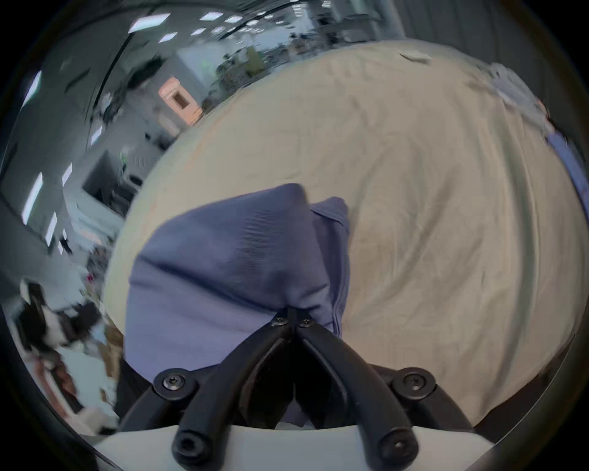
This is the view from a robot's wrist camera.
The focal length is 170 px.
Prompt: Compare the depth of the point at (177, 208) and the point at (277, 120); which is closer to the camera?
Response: The point at (277, 120).

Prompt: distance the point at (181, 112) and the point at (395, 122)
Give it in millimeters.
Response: 8055mm.

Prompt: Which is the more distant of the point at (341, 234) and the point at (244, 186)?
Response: The point at (244, 186).

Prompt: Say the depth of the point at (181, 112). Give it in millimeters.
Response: 4769mm.

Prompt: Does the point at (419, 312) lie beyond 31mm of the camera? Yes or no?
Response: Yes.

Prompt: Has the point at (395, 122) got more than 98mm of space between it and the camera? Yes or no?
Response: Yes.

